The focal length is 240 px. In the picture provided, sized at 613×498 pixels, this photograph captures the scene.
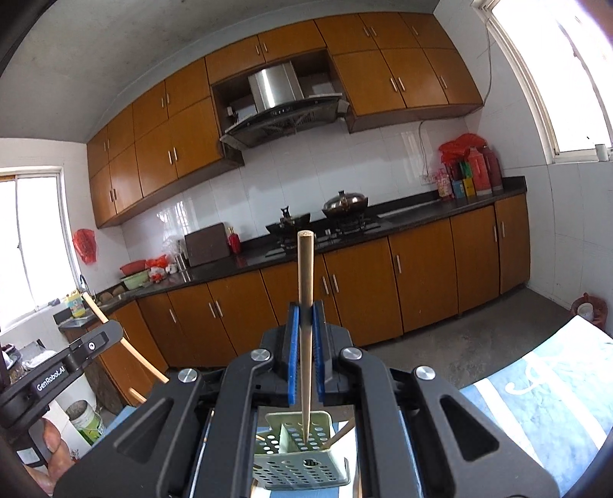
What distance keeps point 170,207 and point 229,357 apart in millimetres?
1472

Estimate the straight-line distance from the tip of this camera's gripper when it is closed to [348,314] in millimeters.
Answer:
1346

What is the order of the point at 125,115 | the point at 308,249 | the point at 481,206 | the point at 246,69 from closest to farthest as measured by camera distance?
the point at 308,249 < the point at 481,206 < the point at 246,69 < the point at 125,115

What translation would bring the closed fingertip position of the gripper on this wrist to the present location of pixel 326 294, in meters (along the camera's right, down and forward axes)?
(0.120, 0.236, 1.255)

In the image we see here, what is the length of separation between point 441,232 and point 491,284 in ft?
1.99

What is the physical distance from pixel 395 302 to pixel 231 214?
145.3 centimetres

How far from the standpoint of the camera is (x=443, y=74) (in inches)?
47.38

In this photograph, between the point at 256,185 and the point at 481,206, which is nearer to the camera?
the point at 481,206

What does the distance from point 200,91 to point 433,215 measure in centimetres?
187.1

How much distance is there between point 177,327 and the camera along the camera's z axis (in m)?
1.54

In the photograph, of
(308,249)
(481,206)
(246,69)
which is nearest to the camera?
(308,249)

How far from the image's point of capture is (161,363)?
158.4 cm

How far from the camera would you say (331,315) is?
1.41 metres

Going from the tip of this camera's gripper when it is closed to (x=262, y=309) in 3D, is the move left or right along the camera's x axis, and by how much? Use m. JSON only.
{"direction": "left", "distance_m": 0.276}

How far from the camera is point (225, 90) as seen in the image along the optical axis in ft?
4.96

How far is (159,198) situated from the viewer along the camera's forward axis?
1.80 metres

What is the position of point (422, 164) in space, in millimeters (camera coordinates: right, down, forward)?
(968, -697, 1711)

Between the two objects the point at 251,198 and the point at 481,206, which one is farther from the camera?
the point at 251,198

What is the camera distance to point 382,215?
1774mm

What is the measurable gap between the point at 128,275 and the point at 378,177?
8.076 feet

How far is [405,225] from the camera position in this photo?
1.26 metres

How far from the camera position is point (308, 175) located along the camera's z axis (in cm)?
182.2

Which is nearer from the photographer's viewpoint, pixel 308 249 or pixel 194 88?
pixel 308 249

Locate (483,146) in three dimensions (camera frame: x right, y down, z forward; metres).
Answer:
(1.411, -0.816, 1.355)

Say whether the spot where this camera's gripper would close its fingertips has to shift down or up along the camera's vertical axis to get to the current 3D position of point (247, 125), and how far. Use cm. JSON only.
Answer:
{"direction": "up", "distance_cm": 83.4}

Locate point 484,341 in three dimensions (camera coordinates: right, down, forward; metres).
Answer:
(1.080, 0.563, 1.045)

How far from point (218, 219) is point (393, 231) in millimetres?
1433
